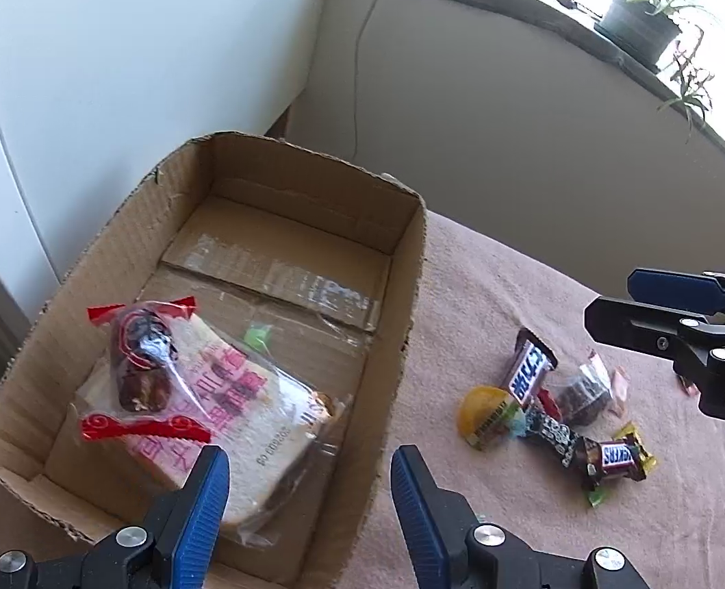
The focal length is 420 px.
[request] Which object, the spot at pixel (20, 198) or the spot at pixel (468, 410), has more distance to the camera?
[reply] the spot at pixel (468, 410)
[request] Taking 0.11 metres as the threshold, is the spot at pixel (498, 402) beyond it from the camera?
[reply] yes
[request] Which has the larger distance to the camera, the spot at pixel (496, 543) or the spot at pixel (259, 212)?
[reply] the spot at pixel (259, 212)
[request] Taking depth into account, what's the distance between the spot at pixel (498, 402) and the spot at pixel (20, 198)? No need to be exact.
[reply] 0.30 metres
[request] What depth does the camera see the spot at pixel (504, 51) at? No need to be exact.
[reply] 0.57 metres
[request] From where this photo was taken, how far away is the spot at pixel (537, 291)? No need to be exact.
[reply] 0.36 metres
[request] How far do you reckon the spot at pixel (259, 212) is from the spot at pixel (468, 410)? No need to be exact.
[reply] 0.21 metres
